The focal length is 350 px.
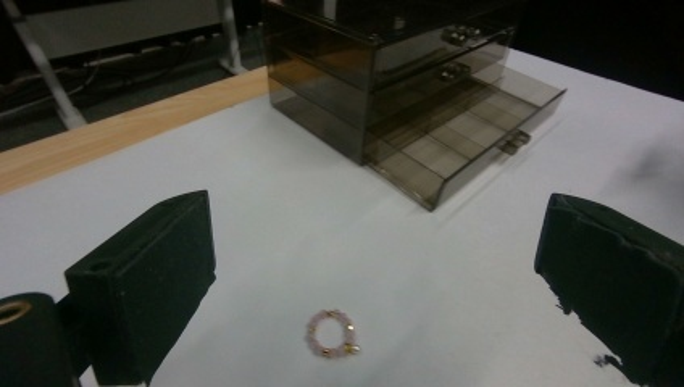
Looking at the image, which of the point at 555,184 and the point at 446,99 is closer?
the point at 555,184

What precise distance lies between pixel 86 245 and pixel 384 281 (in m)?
0.196

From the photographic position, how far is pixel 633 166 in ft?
1.040

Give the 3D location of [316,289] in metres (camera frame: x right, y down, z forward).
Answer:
(-0.014, 0.059, 0.212)

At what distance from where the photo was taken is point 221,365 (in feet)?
0.584

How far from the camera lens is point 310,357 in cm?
18.3

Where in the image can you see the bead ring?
(333, 334)

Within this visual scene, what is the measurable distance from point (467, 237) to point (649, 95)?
0.363 metres

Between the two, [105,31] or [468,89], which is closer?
[468,89]

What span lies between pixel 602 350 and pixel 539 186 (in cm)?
13.8

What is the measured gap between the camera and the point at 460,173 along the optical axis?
25.7cm

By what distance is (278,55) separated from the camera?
1.031 feet

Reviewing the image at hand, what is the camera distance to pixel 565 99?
40.5 cm

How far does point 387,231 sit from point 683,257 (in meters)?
0.189

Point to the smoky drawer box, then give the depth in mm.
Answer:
(404, 73), 269 mm

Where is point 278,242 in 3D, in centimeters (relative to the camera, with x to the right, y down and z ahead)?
(-4.2, 3.4, 23.7)

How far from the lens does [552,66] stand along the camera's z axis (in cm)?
47.1

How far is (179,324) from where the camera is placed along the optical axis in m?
0.077

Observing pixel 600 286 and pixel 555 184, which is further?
pixel 555 184
